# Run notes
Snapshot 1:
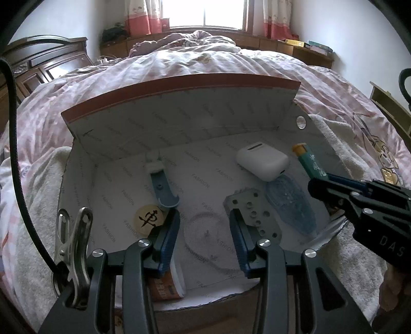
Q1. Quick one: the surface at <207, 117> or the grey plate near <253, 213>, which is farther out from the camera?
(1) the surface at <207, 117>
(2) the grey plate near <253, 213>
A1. (1)

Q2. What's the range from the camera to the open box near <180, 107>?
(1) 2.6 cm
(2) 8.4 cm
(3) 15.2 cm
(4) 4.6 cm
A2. (3)

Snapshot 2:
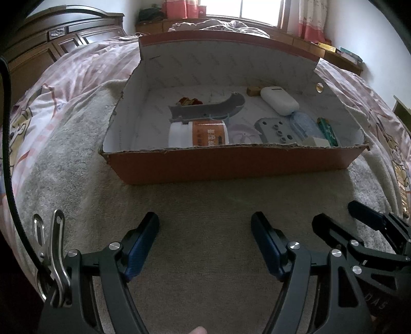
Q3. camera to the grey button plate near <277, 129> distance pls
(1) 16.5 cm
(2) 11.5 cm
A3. (1)

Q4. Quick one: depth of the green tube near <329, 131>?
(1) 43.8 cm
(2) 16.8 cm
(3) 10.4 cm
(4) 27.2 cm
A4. (2)

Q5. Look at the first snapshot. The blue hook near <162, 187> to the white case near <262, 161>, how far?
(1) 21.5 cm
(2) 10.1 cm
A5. (2)

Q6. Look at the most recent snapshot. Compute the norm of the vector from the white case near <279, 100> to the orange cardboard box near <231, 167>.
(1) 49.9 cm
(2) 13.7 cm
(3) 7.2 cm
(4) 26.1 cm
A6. (2)

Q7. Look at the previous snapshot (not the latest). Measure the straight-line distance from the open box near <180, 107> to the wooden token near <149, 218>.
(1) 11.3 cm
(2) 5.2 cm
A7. (1)

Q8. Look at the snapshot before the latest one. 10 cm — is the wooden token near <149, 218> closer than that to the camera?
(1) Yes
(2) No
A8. (2)

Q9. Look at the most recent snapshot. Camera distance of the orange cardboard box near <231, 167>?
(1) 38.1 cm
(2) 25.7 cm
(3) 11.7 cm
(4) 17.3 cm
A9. (3)

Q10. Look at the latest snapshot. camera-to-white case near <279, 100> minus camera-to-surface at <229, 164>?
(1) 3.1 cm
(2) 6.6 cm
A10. (2)

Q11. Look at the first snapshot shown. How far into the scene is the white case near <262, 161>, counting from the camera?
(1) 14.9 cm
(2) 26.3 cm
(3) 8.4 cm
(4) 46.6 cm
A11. (1)

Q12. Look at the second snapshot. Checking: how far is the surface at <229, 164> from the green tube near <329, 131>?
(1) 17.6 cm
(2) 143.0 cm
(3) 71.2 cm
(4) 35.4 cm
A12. (1)

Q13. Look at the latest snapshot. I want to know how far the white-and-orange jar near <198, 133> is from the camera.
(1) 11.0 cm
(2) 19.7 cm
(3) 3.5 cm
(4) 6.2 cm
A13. (1)

